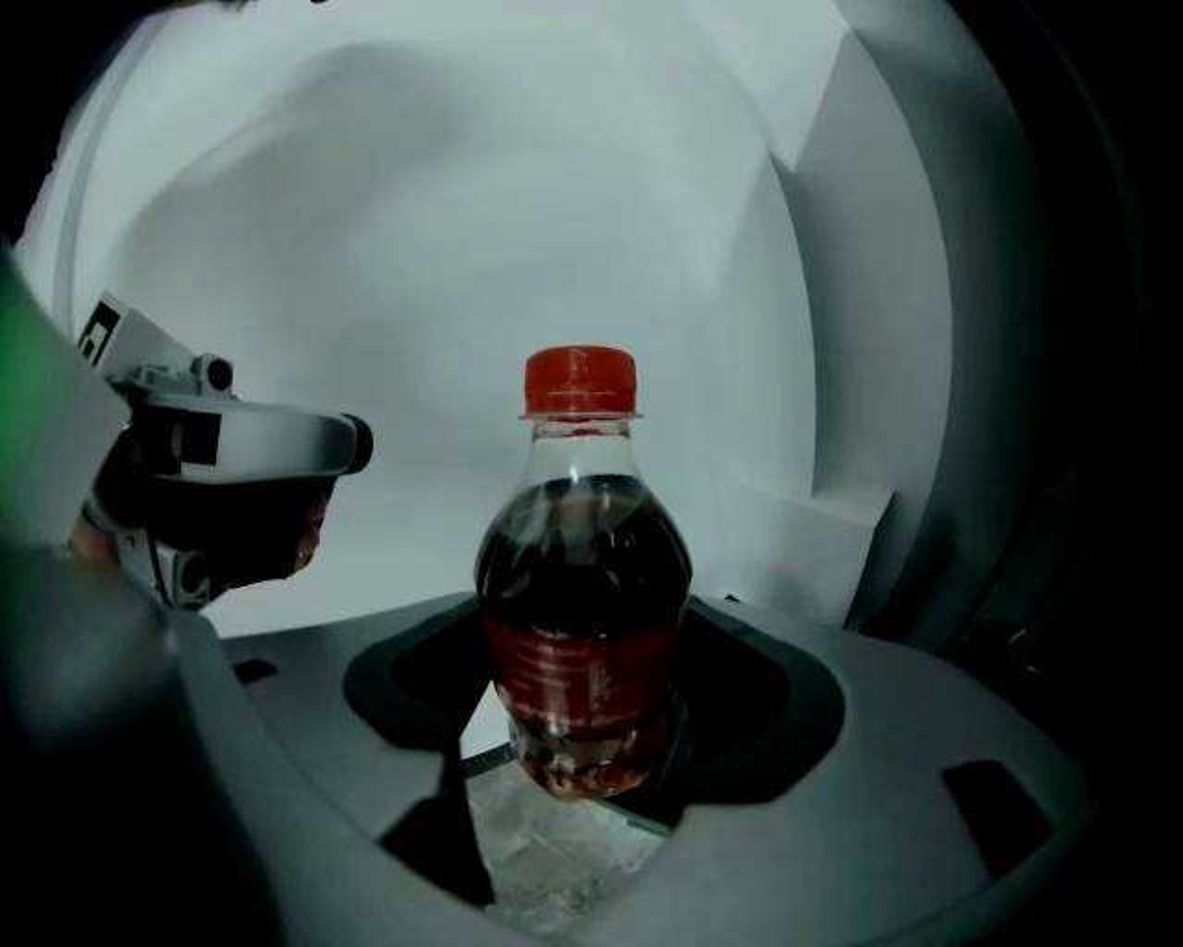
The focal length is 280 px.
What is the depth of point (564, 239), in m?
0.268
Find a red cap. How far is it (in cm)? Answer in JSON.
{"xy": [579, 380], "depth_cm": 6.2}
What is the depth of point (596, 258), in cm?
29.0
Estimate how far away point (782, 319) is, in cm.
29.3
